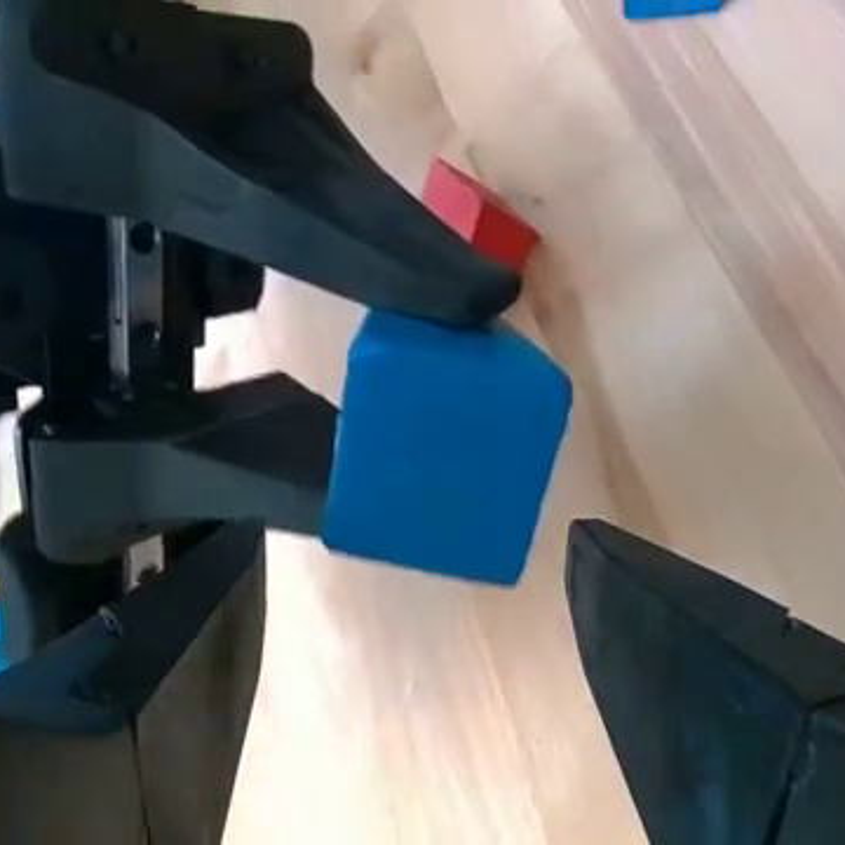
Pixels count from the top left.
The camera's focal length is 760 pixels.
> A time-of-flight sensor at the camera times light round trips. Which gives the longer round trip: the blue block seen at (458, 395) or the red block seen at (458, 200)?
The red block.
> Which is safer from a crop that removes the top part of the photo, the blue block seen at (458, 395) or the red block seen at (458, 200)?
The blue block.
